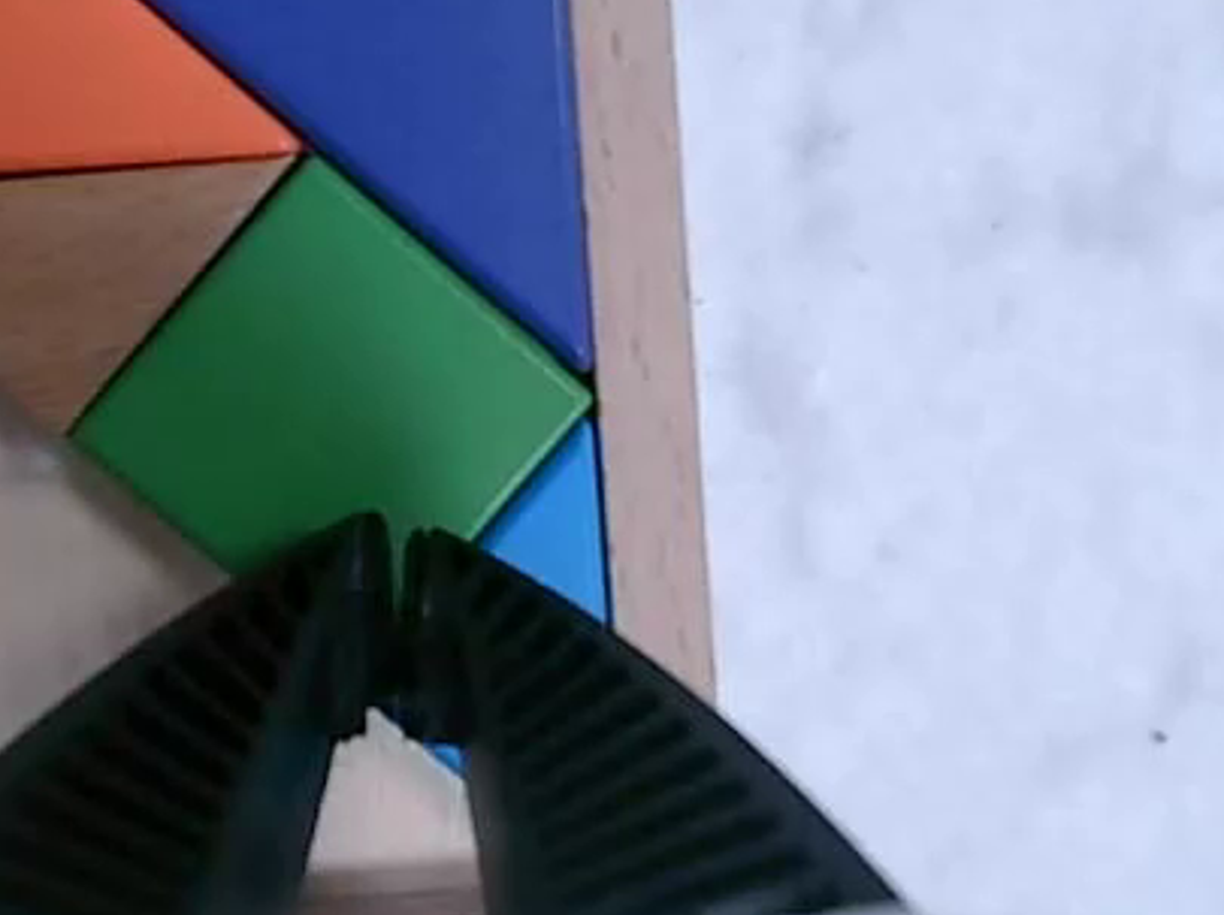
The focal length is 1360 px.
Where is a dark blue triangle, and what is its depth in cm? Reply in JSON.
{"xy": [385, 4], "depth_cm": 13.2}
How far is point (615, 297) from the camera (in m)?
0.14
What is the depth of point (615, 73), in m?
0.14
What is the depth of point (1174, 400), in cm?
14.8
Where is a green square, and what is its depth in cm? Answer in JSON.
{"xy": [333, 375], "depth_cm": 13.3}
